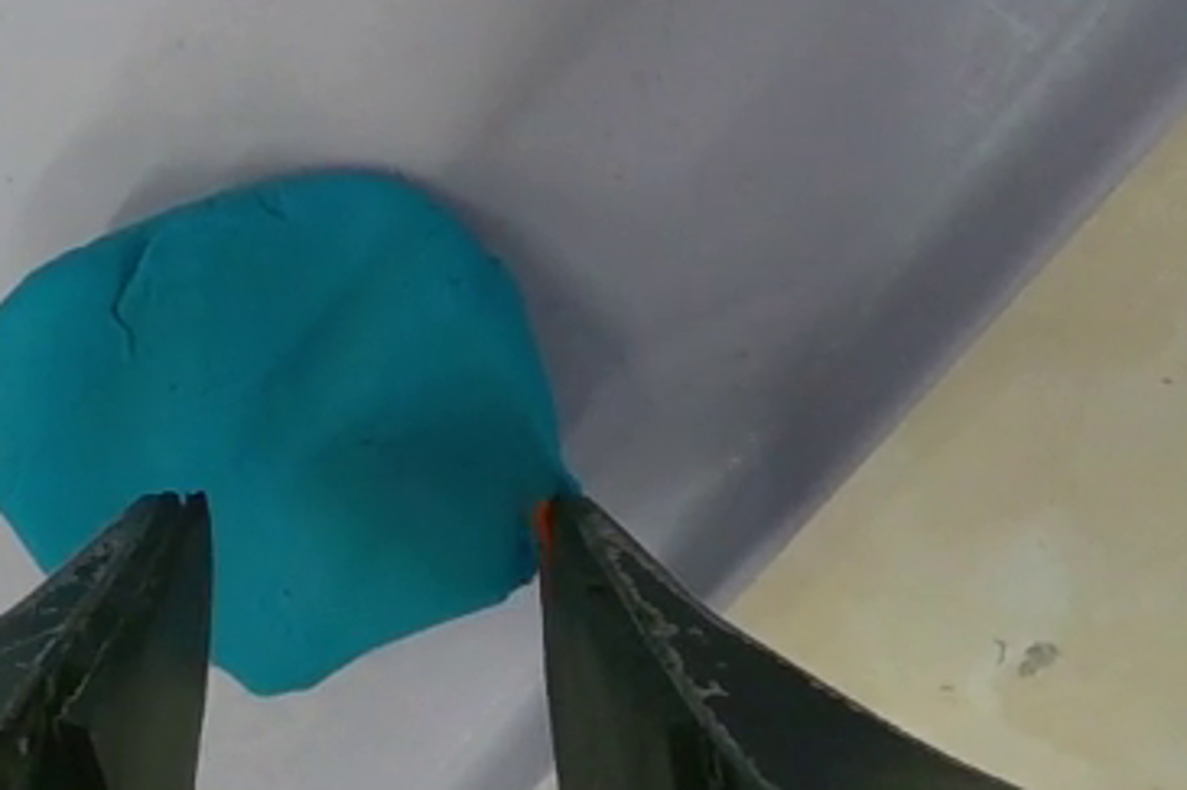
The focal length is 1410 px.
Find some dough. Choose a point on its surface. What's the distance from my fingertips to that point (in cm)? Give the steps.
Where the fingertips would meet: at (366, 522), depth: about 14.9 cm
Dough: at (265, 352), depth: about 15.4 cm
Forward = object depth - fingertip depth = 15.4 - 14.9 = 0.5 cm
Right of the fingertips: about -1.1 cm
Down from the fingertips: about -1.8 cm
Distance = sqrt(forward^2 + right^2 + down^2) = sqrt(0.5^2 + (-1.1)^2 + (-1.8)^2) = 2.2 cm
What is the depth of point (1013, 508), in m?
0.160
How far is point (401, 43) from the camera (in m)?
0.149
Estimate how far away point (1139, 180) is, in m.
0.139
